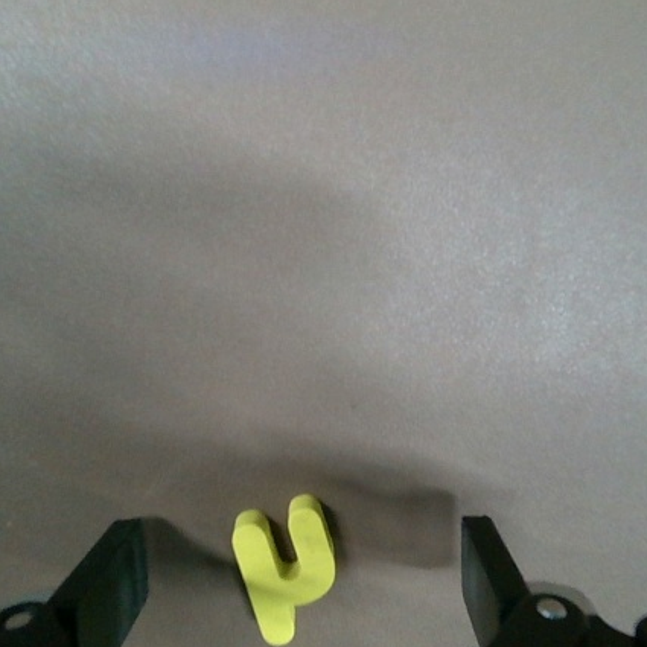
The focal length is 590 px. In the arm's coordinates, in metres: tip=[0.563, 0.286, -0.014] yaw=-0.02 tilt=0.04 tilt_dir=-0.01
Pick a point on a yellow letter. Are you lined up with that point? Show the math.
Yellow letter: at (280, 586)
Where the gripper would land: (303, 530)
Gap right in the image ≈ -0.006 m
Gap up in the image ≈ -0.007 m
Image right, in the arm's axes = (cos(yaw), sin(yaw)) = (cos(-0.02), sin(-0.02)) = (1.000, -0.020)
Image up, in the arm's axes = (-sin(yaw), cos(yaw)) = (0.020, 1.000)
Move = gap right * image right + gap up * image up = -0.006 * (1.000, -0.020) + (-0.007) * (0.020, 1.000) = (-0.006, -0.007) m
New position = tip + move = (0.563, 0.286) + (-0.006, -0.007) = (0.557, 0.279) m
Length of the move = sqrt((-0.006)^2 + (-0.007)^2) = 0.009 m
Lined up (within 0.02 m)? 0.009 < 0.02, so yes
